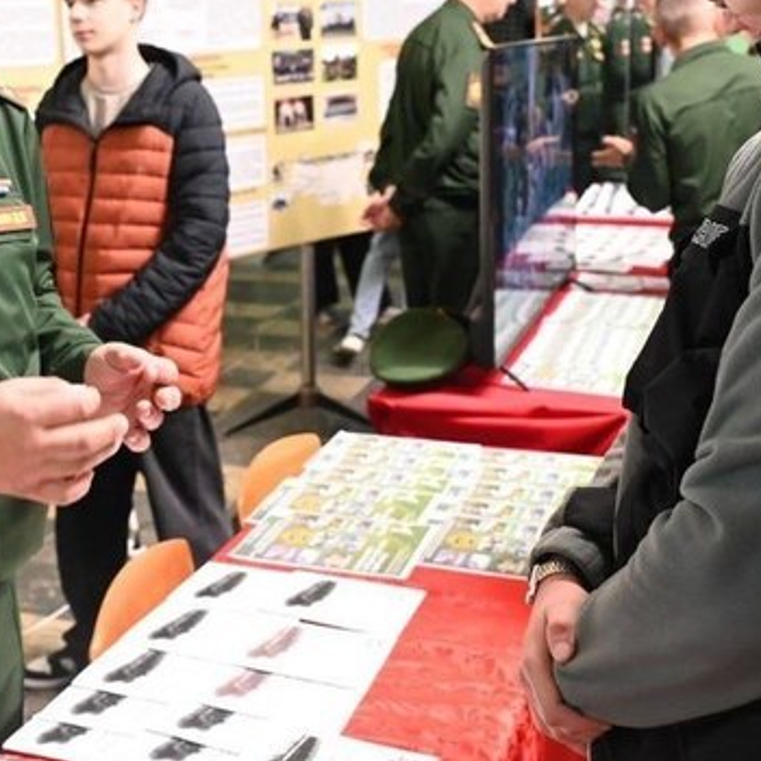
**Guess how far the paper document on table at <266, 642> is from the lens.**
about 1.563 m

